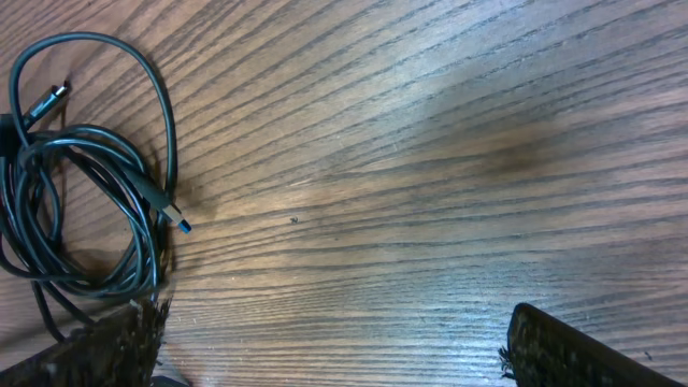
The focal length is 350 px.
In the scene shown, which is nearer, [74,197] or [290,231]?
[290,231]

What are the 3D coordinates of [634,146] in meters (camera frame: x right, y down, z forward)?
(0.104, -0.016, 0.122)

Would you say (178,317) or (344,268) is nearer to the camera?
(344,268)

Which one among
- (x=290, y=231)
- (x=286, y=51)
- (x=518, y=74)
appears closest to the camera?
(x=518, y=74)

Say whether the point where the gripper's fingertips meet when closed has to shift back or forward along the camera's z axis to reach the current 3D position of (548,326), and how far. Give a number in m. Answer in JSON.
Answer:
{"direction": "back", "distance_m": 0.017}

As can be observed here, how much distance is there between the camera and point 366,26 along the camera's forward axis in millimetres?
145

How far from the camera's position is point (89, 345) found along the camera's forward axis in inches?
2.72

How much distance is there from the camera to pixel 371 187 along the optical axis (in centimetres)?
16.0

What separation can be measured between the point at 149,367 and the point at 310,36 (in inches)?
5.35

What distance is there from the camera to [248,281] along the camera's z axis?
7.79 inches

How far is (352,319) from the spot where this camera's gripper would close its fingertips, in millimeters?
91

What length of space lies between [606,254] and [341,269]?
0.365 feet

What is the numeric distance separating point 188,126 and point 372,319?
14.1cm

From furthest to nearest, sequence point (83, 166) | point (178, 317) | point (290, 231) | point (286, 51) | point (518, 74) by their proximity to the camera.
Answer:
point (178, 317) → point (83, 166) → point (290, 231) → point (286, 51) → point (518, 74)

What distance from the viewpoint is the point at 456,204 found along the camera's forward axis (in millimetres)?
148

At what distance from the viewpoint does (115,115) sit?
8.08 inches

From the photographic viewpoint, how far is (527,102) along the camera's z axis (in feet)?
0.43

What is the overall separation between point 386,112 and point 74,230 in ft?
0.77

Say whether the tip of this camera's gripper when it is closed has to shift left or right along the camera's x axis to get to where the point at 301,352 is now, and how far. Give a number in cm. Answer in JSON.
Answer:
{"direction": "left", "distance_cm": 2.2}

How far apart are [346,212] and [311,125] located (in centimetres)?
4.4

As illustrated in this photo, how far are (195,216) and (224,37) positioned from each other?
0.325ft

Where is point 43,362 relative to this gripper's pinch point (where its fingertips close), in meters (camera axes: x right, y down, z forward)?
(-0.052, -0.005, -0.034)

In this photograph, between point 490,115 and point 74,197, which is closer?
point 490,115

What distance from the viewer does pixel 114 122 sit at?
207 mm

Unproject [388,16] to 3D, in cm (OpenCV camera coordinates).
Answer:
(1.9, -7.1, 14.1)

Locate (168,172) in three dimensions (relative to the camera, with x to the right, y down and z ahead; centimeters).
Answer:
(-9.8, -1.1, 19.6)

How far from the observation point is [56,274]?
0.24 metres
